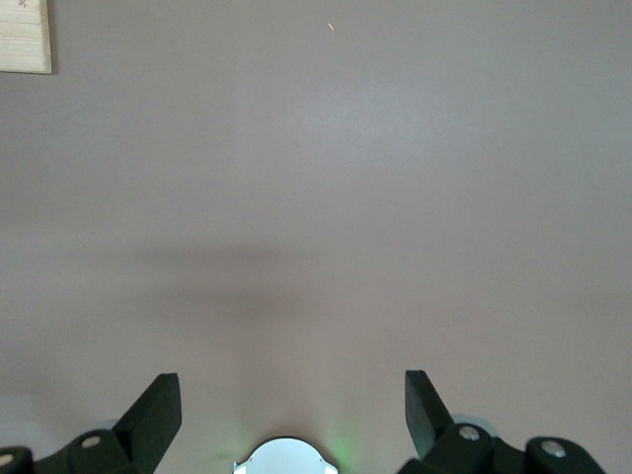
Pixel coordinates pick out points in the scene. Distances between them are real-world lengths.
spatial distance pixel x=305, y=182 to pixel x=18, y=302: 522 mm
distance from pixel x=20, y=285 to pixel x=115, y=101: 346 mm
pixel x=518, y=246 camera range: 639 mm
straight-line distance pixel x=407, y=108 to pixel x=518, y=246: 297 mm
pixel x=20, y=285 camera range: 630 mm
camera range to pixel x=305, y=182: 611 mm
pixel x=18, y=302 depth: 635 mm
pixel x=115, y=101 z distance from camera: 582 mm
